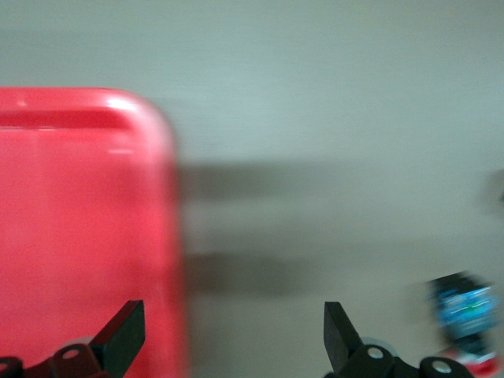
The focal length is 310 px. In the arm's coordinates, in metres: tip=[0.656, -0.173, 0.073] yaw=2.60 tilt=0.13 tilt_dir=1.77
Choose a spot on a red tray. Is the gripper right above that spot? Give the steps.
Red tray: at (90, 243)
Where the gripper would land: (232, 250)
Gap right in the picture ≈ -0.109 m
Gap up in the picture ≈ 0.012 m
Picture right, in the arm's axes = (cos(yaw), sin(yaw)) = (cos(2.60), sin(2.60)) = (-0.857, 0.516)
Picture up, in the arm's axes = (-sin(yaw), cos(yaw)) = (-0.516, -0.857)
Move = gap right × picture right + gap up × picture up = -0.109 × (-0.857, 0.516) + 0.012 × (-0.516, -0.857) = (0.087, -0.067) m
Goal = tip + move = (0.656, -0.173) + (0.087, -0.067) = (0.743, -0.240) m
Length of the move = √(0.087² + (-0.067)²) = 0.110 m
Lined up (within 0.02 m)? 0.110 ≥ 0.02, so no
